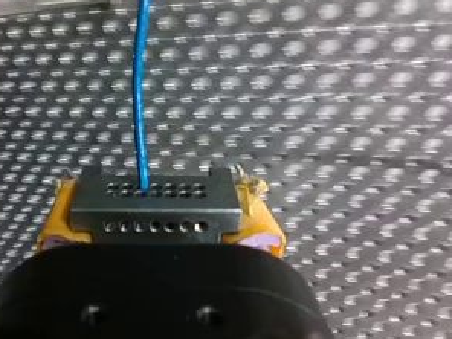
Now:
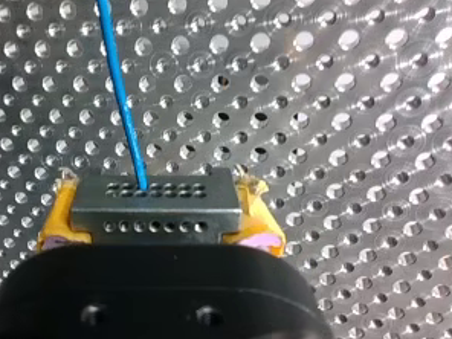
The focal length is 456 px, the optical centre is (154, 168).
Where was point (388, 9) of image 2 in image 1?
hidden
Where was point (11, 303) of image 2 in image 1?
on the gripper
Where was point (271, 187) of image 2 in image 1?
hidden
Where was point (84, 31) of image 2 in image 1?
hidden
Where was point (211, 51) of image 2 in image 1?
hidden
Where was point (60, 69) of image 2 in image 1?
hidden
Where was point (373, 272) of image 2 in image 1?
out of view
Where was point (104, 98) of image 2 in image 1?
hidden
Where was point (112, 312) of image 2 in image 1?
on the gripper
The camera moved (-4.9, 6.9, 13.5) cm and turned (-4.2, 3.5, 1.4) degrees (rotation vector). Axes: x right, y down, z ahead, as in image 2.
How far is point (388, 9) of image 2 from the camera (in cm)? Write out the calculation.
In image 1: hidden, so can't triangulate
Estimated depth ≈ 20.2 cm
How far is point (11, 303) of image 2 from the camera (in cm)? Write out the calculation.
In image 1: it moves with the camera, so can't triangulate
Estimated depth ≈ 7.6 cm
